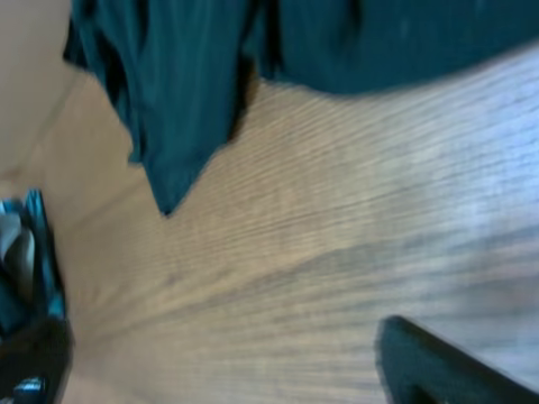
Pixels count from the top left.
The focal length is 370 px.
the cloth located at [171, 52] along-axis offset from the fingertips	0.213 m
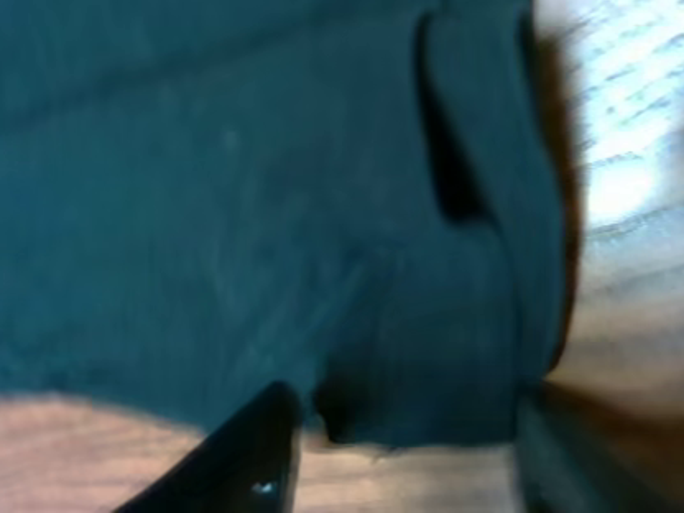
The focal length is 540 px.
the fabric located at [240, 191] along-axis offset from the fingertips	0.044 m
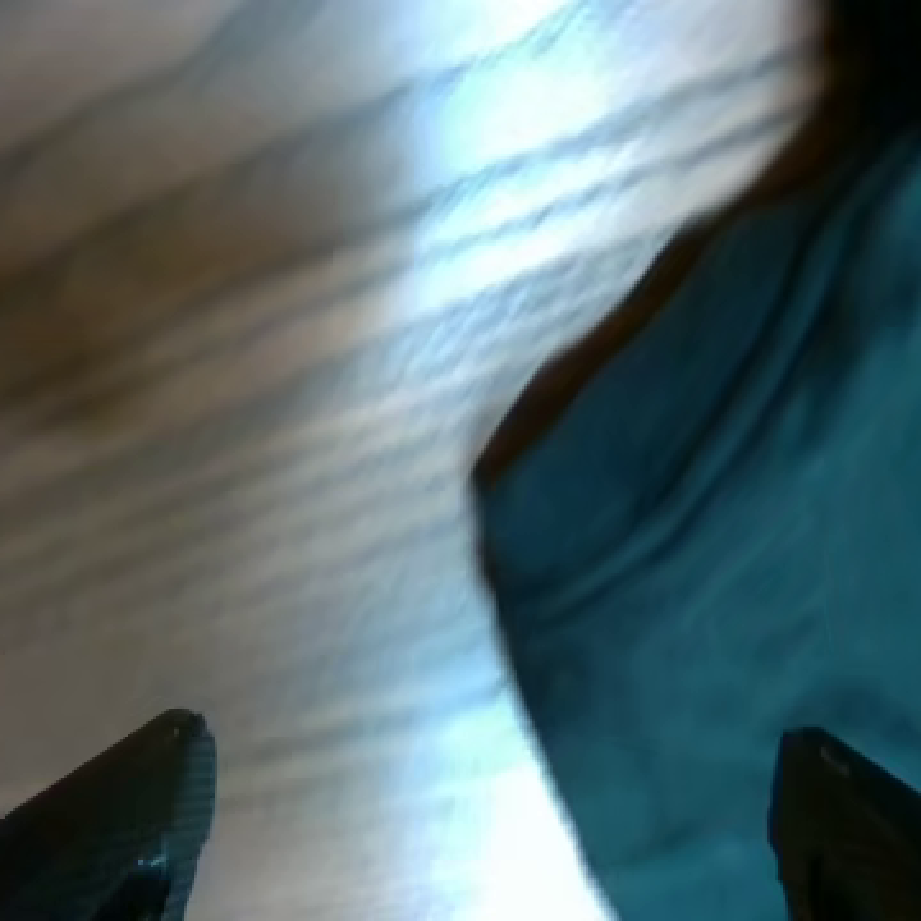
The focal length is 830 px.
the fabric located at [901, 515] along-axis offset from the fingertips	0.070 m
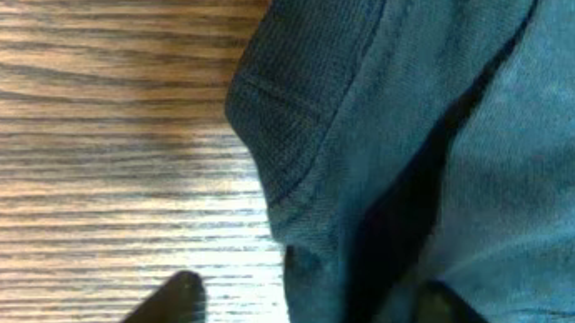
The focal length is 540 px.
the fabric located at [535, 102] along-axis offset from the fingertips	0.023 m
